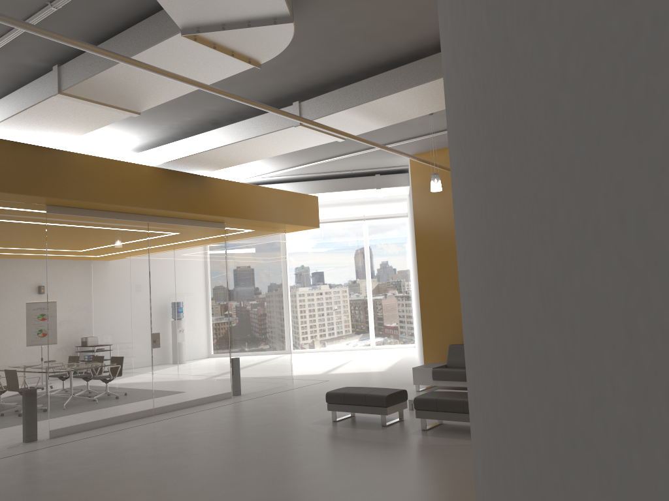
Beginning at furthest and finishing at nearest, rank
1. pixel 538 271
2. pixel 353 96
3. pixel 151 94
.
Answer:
pixel 353 96, pixel 151 94, pixel 538 271

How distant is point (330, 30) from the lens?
6090 millimetres

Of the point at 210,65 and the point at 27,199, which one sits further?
the point at 27,199

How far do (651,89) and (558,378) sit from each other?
76 centimetres

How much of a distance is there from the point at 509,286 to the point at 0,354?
7714mm

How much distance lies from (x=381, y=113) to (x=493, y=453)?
18.6 ft

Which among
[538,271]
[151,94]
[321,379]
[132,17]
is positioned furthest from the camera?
[321,379]

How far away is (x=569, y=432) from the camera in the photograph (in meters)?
1.25

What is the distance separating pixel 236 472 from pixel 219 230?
5.85 m

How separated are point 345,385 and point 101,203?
19.1 feet

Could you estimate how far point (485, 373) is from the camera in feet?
8.27

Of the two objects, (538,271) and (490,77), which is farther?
(490,77)

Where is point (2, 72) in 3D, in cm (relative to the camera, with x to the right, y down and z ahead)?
(-382, -204, 665)

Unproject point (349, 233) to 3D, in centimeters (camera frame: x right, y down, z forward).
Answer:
(53, -59, 1981)

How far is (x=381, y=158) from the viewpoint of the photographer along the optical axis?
11.8m

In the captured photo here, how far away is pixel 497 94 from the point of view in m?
1.81

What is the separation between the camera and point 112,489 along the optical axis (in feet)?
18.1

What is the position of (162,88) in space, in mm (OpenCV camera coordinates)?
(-1894, -1787, 6376)

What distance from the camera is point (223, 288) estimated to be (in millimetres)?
10864

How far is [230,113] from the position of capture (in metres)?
8.52

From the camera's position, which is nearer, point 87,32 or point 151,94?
point 87,32

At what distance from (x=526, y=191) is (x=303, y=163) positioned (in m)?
10.4

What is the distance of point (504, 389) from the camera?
2.05 metres
